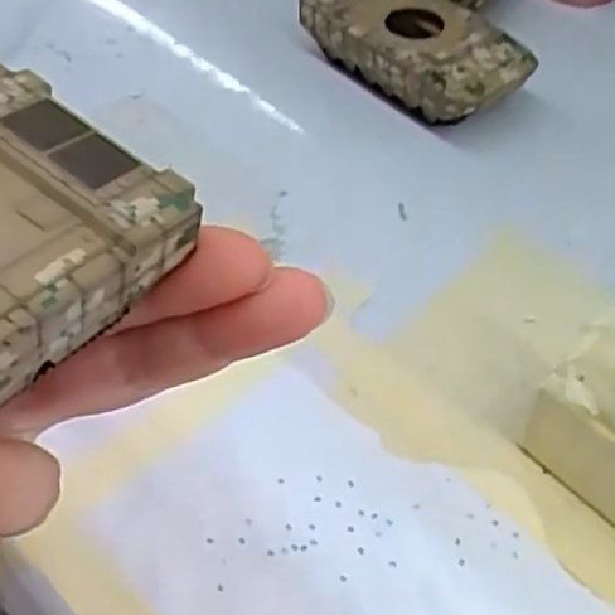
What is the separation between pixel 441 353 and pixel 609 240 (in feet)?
0.26

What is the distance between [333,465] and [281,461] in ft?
0.05

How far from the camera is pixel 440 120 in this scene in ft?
1.14

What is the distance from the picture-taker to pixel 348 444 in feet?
0.83

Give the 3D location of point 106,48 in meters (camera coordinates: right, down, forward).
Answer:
(-0.087, -0.113, 0.386)

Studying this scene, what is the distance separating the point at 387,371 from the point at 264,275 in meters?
0.12

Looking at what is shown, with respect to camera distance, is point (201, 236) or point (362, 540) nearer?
point (201, 236)

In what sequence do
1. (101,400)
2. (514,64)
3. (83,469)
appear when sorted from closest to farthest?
1. (101,400)
2. (83,469)
3. (514,64)

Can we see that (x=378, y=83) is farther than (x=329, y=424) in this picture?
Yes

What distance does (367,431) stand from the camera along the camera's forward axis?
256 mm

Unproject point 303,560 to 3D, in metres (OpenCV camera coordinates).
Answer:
(-0.001, 0.068, 0.232)

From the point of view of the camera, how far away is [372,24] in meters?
0.36

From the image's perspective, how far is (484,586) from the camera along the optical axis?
0.23 meters

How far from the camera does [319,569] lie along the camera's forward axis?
231 mm

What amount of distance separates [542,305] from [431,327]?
0.126ft

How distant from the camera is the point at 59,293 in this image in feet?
0.44

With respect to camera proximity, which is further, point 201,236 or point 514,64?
point 514,64

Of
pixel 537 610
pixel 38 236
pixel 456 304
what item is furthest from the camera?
pixel 456 304

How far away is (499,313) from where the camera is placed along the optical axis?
0.29 m

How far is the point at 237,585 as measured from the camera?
22.7 cm

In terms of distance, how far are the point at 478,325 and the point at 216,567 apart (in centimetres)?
11.6

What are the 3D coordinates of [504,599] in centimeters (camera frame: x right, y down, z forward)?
(5.2, 7.7, 22.3)

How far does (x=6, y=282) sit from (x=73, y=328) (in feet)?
0.04
